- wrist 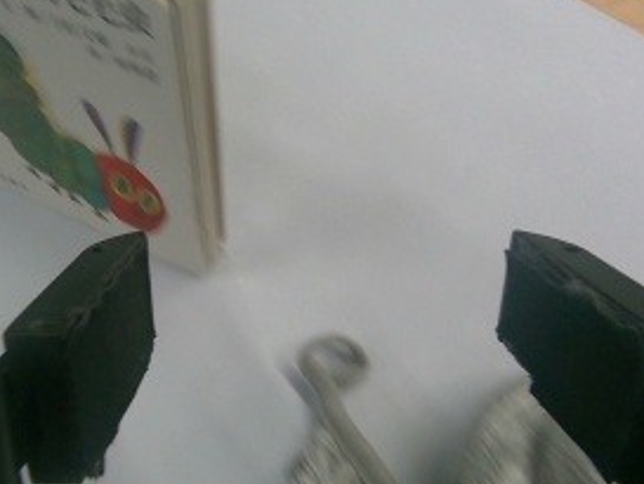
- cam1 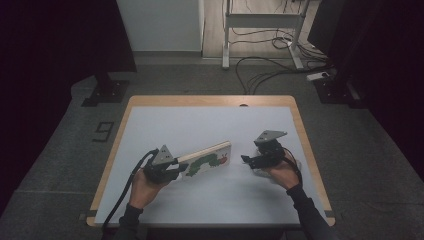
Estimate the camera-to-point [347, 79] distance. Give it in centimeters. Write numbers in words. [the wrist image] Twenty-seven centimetres.
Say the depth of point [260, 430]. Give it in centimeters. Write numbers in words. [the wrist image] Eighteen centimetres.
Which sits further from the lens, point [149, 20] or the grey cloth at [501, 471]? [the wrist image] The grey cloth at [501, 471].
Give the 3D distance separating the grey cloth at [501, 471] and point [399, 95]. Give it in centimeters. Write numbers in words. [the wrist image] Eighteen centimetres.
